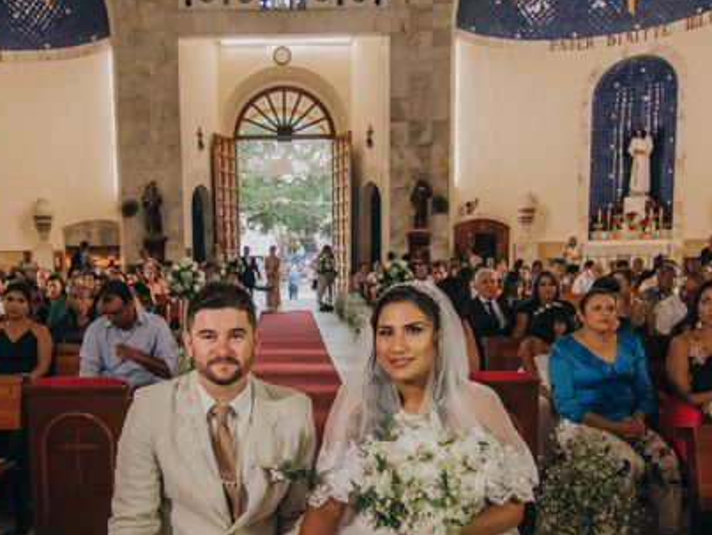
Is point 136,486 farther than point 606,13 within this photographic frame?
No

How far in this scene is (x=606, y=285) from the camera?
6.07 metres

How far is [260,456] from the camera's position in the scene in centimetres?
224

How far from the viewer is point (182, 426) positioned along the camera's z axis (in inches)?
86.6

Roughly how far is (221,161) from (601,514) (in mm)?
17841

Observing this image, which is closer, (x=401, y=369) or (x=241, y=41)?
(x=401, y=369)

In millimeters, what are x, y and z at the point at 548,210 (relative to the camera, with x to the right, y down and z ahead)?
(4915, -1408, 19096)

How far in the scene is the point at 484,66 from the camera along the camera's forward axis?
18.9 metres

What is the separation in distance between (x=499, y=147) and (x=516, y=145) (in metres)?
0.46

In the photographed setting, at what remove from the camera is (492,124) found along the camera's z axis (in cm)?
1896

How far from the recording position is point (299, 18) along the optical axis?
17279mm

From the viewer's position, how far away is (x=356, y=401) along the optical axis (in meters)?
2.52

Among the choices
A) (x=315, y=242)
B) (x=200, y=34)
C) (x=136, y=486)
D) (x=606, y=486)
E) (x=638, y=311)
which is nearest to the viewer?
(x=136, y=486)

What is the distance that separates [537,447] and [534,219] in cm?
1504

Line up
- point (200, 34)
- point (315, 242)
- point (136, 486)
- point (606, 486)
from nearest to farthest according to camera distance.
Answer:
point (136, 486)
point (606, 486)
point (200, 34)
point (315, 242)

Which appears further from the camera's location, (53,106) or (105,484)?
(53,106)

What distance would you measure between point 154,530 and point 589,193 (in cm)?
1843

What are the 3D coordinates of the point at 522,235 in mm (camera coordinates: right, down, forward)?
(4212, -771, 18865)

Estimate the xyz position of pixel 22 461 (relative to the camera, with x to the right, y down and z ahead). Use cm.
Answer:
(-219, 127, 442)

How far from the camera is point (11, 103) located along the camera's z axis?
17.3 meters

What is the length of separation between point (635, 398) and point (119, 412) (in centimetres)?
295

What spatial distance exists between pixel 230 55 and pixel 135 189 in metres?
6.13

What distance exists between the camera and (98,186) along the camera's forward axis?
58.3 ft
